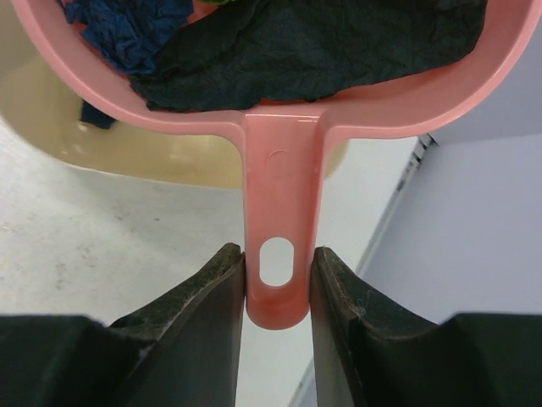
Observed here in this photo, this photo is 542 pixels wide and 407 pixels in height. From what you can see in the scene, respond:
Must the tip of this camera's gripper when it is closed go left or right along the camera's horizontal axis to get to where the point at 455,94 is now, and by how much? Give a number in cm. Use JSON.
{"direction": "right", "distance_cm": 5.4}

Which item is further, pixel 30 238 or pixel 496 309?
pixel 496 309

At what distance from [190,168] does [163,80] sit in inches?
14.10

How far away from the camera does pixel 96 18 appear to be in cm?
10.9

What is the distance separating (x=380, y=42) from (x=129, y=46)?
0.08 meters

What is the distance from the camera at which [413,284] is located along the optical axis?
1.825ft

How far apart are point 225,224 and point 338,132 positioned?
392 mm

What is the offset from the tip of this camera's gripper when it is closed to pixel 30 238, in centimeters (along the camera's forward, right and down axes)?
(24.1, -25.4, 1.9)

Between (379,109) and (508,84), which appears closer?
(379,109)

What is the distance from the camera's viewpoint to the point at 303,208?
4.78 inches

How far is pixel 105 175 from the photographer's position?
0.42 metres

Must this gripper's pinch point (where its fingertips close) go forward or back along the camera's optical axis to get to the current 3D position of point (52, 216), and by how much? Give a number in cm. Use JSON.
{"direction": "forward", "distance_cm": 25.0}

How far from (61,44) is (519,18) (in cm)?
12.8

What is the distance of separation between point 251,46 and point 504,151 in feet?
1.93

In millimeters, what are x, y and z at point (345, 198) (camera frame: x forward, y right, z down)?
(583, 119, -7)

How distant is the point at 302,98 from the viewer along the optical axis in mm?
118

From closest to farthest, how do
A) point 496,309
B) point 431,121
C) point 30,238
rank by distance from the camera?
1. point 431,121
2. point 30,238
3. point 496,309

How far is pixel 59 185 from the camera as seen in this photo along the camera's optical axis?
40.1 cm

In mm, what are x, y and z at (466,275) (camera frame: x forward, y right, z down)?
(500, 273, 100)

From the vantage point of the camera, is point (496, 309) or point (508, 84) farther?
point (508, 84)

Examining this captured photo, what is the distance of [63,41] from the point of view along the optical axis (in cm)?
10.4

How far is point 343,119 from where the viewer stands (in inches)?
4.43

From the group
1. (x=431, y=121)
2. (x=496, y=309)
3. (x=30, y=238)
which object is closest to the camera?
(x=431, y=121)

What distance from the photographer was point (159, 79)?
0.11 meters

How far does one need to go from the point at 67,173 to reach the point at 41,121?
59 millimetres

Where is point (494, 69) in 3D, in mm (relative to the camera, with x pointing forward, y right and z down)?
(103, 65, -39)

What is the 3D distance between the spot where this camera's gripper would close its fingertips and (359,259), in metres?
0.48
